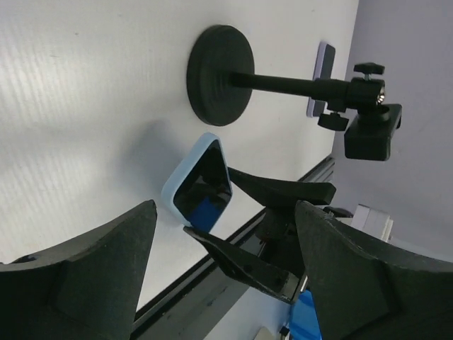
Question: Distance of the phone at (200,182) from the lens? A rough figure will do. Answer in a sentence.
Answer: The range from the camera to the phone at (200,182) is 26 cm.

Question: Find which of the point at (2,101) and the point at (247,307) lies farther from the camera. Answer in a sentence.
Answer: Between the point at (2,101) and the point at (247,307), the more distant from the lens is the point at (247,307).

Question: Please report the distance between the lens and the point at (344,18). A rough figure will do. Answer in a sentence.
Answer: The point at (344,18) lies at roughly 62 cm from the camera.

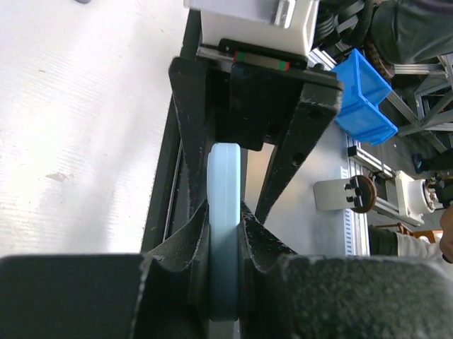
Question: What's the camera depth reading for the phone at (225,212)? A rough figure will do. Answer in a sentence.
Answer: The z-distance from the camera to the phone at (225,212) is 11 cm.

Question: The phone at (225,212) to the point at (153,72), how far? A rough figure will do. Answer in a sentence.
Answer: The vector from the phone at (225,212) to the point at (153,72) has a length of 38 cm.

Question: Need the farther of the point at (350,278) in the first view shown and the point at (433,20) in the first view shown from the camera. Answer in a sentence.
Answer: Between the point at (350,278) in the first view shown and the point at (433,20) in the first view shown, the greater distance from the camera belongs to the point at (433,20) in the first view shown.

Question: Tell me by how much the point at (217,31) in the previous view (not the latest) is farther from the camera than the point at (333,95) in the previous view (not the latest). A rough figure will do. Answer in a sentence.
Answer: The point at (217,31) in the previous view (not the latest) is farther from the camera than the point at (333,95) in the previous view (not the latest) by 4 cm.

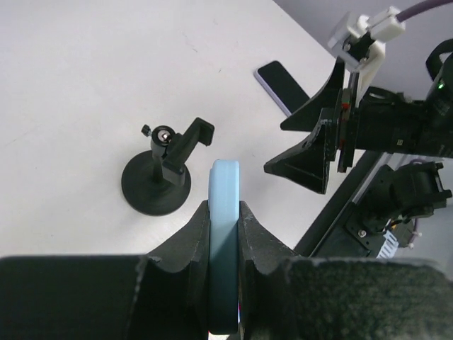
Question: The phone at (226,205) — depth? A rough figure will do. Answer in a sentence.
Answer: The distance from the camera to the phone at (226,205) comes out to 12 cm.

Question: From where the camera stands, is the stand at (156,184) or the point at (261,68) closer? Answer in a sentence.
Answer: For the stand at (156,184) versus the point at (261,68), closer to the camera is the stand at (156,184).

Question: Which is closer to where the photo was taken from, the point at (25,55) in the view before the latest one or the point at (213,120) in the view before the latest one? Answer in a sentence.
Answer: From the camera's viewpoint, the closer of the point at (25,55) in the view before the latest one and the point at (213,120) in the view before the latest one is the point at (213,120) in the view before the latest one.

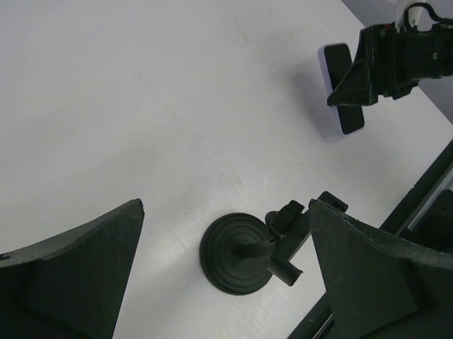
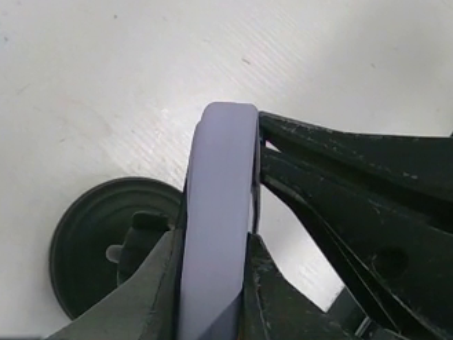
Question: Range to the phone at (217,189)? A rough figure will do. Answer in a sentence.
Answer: The photo places the phone at (217,189) at a depth of 11 cm.

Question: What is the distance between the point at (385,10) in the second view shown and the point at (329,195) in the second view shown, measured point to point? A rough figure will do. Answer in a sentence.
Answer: The point at (385,10) in the second view shown and the point at (329,195) in the second view shown are 185 cm apart.

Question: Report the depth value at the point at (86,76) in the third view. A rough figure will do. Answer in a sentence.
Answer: The point at (86,76) in the third view appears at a camera distance of 49 cm.

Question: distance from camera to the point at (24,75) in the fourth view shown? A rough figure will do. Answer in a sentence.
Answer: The distance from the camera to the point at (24,75) in the fourth view shown is 39 cm.

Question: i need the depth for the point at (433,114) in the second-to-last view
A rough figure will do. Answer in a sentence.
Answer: The z-distance from the camera to the point at (433,114) in the second-to-last view is 60 cm.

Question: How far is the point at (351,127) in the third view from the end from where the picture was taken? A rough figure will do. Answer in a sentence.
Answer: Relative to the camera, the point at (351,127) in the third view from the end sits at a depth of 27 cm.

